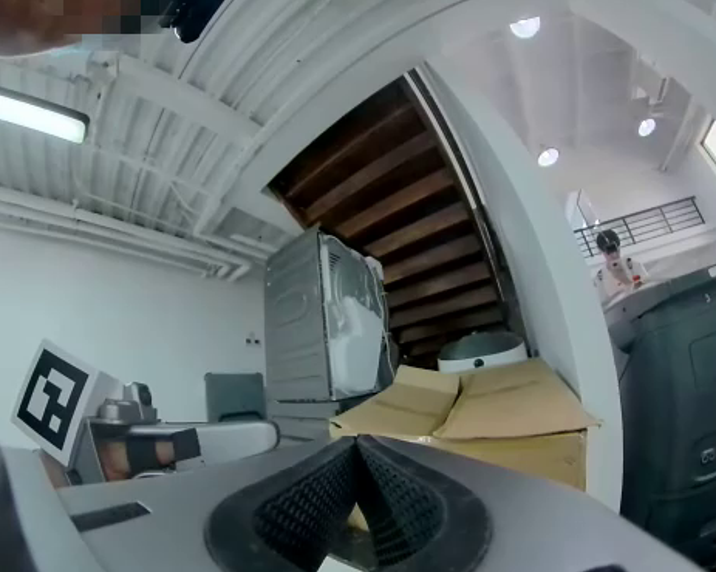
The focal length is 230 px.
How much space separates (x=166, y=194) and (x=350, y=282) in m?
1.915

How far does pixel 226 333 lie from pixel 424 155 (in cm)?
247.3

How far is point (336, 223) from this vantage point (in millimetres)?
1954

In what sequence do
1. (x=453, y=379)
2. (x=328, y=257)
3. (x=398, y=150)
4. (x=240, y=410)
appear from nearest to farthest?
1. (x=453, y=379)
2. (x=328, y=257)
3. (x=398, y=150)
4. (x=240, y=410)

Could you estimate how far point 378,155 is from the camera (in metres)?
1.555

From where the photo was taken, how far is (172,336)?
1.898m

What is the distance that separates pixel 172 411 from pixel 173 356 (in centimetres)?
52.2

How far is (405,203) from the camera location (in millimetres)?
1631

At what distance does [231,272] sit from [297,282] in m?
1.759

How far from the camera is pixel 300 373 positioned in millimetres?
977

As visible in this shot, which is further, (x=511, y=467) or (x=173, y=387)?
(x=173, y=387)

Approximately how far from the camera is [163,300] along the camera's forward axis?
1.953 meters

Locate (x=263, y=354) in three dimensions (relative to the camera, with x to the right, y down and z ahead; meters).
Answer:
(-1.120, 0.792, 2.569)

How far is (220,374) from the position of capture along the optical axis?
196.1cm

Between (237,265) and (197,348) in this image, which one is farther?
(237,265)

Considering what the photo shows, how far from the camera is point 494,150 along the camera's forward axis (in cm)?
64.2

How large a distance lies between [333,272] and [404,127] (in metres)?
1.074

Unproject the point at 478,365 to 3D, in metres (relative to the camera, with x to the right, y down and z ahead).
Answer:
(0.624, 0.399, 1.070)

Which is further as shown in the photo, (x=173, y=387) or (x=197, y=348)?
(x=197, y=348)

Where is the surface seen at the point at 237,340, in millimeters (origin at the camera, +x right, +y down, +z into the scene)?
(-1351, 585, 2396)

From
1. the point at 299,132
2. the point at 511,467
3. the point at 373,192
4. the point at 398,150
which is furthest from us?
the point at 373,192

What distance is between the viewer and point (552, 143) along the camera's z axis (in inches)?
143.95

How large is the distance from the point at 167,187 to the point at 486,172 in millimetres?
2344
